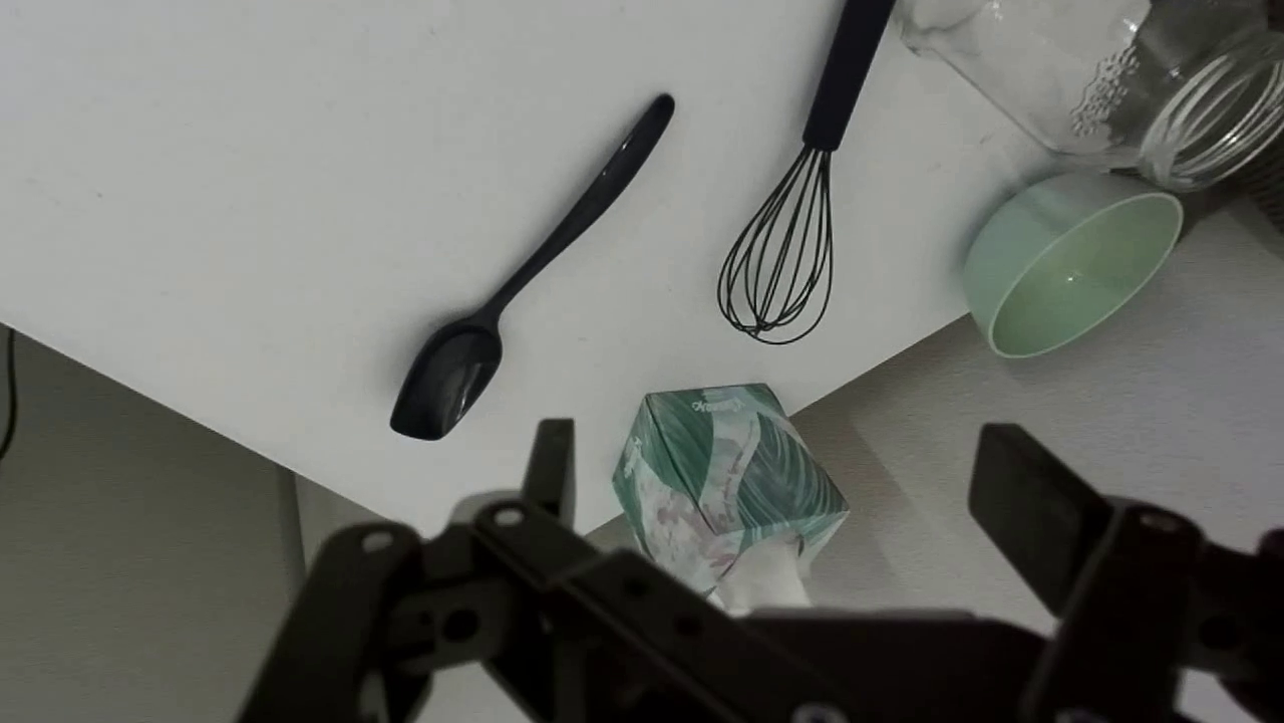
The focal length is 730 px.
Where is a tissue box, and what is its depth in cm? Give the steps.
Pixel: (737, 473)
Edge pixels: (654, 393), (757, 545)
Size in the image = √((757 - 654)² + (545 - 393)²) = 184 px
True size ≈ 13.8 cm
Depth = focal length · true size / size in the image = 730 · 13.8 / 184 = 54.8 cm
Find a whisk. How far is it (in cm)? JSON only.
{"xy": [825, 131], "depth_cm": 40.8}
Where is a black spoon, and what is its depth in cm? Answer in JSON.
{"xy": [548, 251], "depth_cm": 41.2}
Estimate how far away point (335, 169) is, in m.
0.346
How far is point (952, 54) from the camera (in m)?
0.366
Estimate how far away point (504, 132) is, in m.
0.362
